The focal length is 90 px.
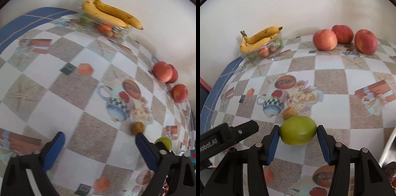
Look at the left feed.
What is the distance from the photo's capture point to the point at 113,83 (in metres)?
0.172

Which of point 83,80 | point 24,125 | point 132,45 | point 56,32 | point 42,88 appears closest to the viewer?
point 24,125

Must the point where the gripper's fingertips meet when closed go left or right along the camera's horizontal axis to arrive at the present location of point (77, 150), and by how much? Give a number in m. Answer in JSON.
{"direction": "left", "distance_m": 0.030}

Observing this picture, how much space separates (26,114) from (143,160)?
0.727 ft

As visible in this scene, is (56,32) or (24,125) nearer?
(24,125)

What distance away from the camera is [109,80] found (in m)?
0.171

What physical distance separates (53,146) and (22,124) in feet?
0.221

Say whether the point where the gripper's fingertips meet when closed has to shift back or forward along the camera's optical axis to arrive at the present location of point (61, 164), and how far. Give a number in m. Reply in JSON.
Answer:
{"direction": "back", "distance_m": 0.034}

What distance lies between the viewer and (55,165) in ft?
0.292

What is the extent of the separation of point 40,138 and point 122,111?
13.9 centimetres

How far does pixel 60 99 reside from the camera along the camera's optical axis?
128 mm

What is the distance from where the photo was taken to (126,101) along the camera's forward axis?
16.9cm

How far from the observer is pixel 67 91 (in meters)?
0.136

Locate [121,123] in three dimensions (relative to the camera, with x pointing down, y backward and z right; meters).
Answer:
(0.043, -0.150, 0.040)

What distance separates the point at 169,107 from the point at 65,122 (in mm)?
293

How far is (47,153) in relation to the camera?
0.059 metres

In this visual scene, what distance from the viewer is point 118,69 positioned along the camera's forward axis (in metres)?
0.192

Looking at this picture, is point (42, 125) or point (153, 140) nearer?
point (42, 125)

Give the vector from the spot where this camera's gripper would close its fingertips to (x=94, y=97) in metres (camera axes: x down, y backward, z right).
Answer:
(-0.047, -0.021, -0.008)

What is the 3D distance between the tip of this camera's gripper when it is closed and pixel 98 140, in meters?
0.016

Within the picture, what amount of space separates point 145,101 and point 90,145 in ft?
0.496

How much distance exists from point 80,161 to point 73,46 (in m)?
0.210

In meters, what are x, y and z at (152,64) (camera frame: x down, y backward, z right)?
(-0.131, -0.291, 0.205)

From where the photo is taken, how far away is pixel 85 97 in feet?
0.469

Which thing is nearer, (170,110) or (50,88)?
(50,88)

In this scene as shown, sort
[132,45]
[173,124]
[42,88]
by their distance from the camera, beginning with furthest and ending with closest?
[132,45] → [173,124] → [42,88]

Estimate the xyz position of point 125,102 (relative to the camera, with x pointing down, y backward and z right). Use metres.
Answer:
(0.007, -0.167, 0.051)
